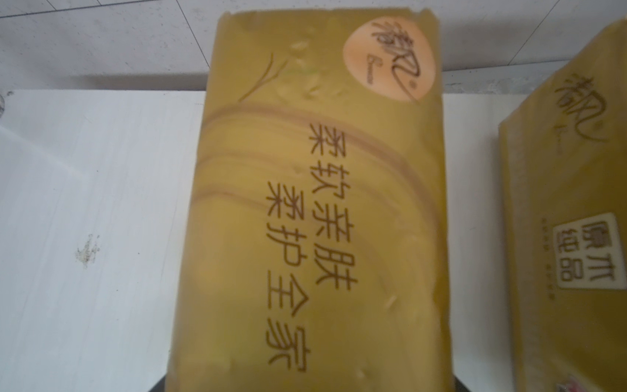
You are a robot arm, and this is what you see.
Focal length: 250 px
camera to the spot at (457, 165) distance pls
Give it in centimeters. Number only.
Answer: 15.4
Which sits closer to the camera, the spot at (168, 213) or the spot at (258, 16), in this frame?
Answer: spot at (258, 16)
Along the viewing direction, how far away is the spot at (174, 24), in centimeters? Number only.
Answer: 21.7
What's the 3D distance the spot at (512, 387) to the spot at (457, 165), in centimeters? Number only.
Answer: 11.0
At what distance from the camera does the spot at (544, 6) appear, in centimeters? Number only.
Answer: 22.0
